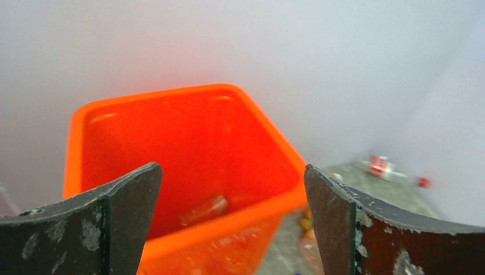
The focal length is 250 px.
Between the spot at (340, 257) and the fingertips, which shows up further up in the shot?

the fingertips

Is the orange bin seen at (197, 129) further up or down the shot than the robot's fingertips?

up

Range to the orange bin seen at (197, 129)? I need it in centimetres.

52.4

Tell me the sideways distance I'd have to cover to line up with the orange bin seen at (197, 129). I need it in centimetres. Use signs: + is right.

-9.0

